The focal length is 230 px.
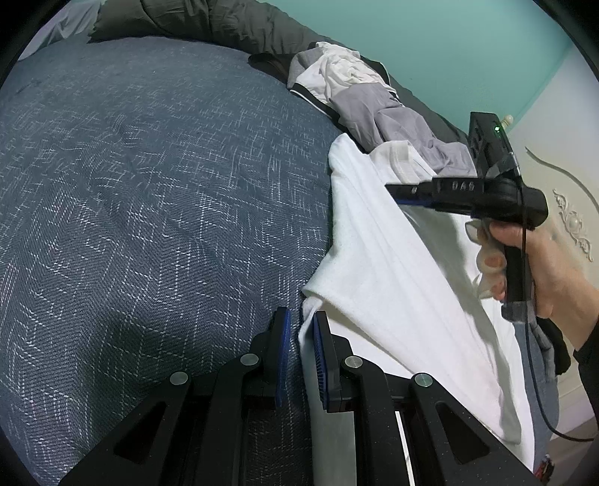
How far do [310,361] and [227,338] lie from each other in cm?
4.0

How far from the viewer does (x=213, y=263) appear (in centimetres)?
10.0

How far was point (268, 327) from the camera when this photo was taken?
0.327 ft

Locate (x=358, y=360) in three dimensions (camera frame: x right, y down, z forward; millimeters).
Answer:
(22, 39, 76)

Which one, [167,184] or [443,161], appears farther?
[443,161]

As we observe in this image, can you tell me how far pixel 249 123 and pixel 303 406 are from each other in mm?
230

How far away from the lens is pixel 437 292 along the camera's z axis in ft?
0.598

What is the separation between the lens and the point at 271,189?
15.2cm

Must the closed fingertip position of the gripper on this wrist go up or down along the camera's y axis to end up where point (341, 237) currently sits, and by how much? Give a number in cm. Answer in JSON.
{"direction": "up", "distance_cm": 4.5}

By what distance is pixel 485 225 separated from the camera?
0.177 m

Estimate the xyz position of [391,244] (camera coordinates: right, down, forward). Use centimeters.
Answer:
(7.7, -0.7, 18.1)

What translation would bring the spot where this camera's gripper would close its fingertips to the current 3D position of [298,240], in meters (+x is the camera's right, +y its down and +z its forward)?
(0.000, -0.042, 0.007)

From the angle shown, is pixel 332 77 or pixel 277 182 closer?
pixel 277 182

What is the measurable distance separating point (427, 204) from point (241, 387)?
0.719 ft

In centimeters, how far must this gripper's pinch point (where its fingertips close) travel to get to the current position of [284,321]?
3.4

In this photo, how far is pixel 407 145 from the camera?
0.926ft

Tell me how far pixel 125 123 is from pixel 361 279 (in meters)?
0.207

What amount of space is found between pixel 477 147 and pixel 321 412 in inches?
10.87

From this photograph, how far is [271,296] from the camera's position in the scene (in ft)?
0.355

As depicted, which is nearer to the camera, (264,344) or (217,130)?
(264,344)

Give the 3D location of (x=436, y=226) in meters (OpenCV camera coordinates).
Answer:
(0.171, -0.033, 0.251)

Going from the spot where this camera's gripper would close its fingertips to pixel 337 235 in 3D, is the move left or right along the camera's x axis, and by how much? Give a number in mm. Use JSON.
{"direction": "right", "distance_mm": 25}

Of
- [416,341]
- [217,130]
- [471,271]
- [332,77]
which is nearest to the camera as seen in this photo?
[416,341]

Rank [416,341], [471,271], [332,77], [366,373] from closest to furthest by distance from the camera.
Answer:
[366,373] → [416,341] → [471,271] → [332,77]

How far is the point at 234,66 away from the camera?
311 mm

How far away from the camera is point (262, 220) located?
0.430 feet

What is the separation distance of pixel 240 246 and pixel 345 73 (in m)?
0.436
